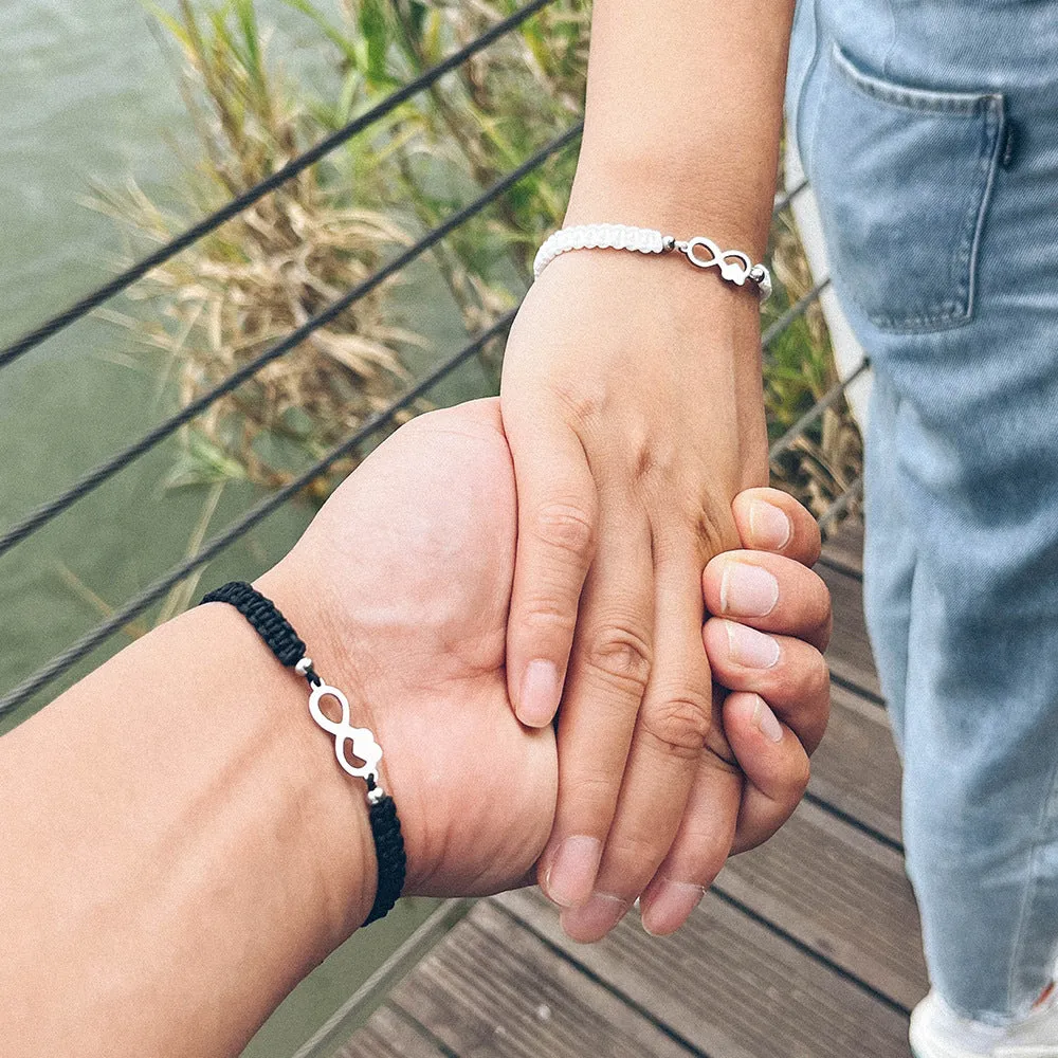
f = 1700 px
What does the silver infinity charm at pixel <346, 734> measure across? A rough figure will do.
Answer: Best guess: 7 millimeters.
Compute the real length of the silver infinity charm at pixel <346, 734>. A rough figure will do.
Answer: Approximately 24 millimeters.
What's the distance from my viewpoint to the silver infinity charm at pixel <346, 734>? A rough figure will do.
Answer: 347 millimeters, roughly.
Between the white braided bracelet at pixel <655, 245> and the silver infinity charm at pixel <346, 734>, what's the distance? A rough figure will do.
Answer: About 127 millimeters, straight-line.
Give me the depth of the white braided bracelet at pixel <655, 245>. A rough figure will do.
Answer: Roughly 377 millimeters.
